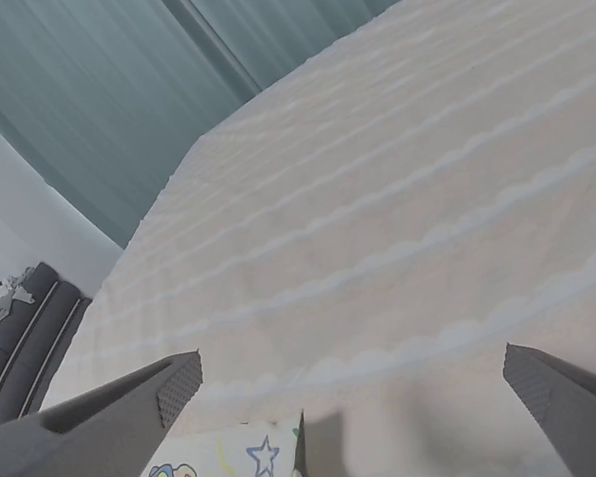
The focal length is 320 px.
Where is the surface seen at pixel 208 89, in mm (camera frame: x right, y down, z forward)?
(-446, -698, 1438)

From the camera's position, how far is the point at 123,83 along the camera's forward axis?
145.2 cm

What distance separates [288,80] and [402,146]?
797 mm

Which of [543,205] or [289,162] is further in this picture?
[289,162]

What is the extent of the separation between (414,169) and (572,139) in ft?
0.445

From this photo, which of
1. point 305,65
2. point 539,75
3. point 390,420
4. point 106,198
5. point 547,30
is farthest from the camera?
point 106,198

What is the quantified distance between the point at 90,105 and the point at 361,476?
2.010 m

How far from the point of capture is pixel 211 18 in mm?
1208

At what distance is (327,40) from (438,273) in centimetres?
134.6

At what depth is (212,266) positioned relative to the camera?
1.357 ft

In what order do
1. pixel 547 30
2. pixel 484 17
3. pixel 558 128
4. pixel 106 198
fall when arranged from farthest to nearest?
pixel 106 198 → pixel 484 17 → pixel 547 30 → pixel 558 128

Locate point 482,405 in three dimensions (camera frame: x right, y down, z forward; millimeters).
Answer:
(84, 82, 131)

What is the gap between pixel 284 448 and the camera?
15.4cm

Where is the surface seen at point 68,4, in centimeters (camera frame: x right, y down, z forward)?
(-118.0, -108.5, 116.9)

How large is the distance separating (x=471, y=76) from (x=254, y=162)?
40.2 cm

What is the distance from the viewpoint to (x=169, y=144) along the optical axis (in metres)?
1.674

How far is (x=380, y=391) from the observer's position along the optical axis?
173 mm

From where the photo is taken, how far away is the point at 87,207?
80.62 inches

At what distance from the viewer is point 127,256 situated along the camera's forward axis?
788mm

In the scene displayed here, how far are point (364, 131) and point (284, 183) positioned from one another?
0.127 metres

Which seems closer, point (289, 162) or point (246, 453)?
point (246, 453)

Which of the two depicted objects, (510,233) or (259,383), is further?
(259,383)

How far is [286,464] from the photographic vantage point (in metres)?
0.146
